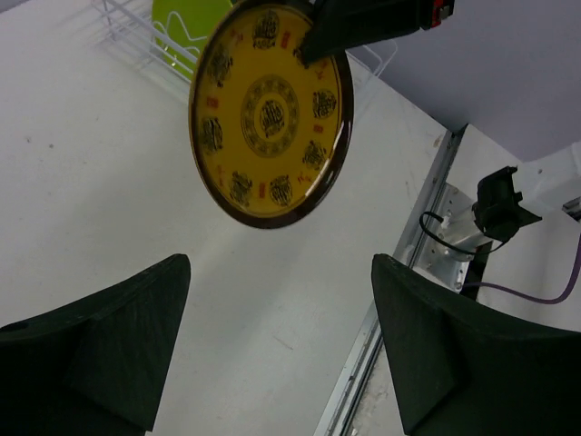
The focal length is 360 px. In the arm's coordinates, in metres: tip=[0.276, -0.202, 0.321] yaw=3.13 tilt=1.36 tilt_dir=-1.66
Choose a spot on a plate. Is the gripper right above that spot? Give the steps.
Plate: pixel (270, 117)
Going straight down, the gripper lands at: (200, 352)
Gap right in the image ≈ 0.008 m
Gap up in the image ≈ 0.124 m
Image right, in the arm's axes = (cos(yaw), sin(yaw)) = (cos(3.13), sin(3.13)) = (-1.000, 0.012)
Image up, in the arm's axes = (-sin(yaw), cos(yaw)) = (-0.012, -1.000)
Move = gap right · image right + gap up · image up = 0.008 · (-1.000, 0.012) + 0.124 · (-0.012, -1.000) = (-0.009, -0.124) m
Target = tip + move = (0.276, -0.202) + (-0.009, -0.124) = (0.267, -0.326) m
Distance to move = √((-0.009)² + (-0.124)²) = 0.124 m
Lined up (within 0.02 m)? 0.124 ≥ 0.02, so no
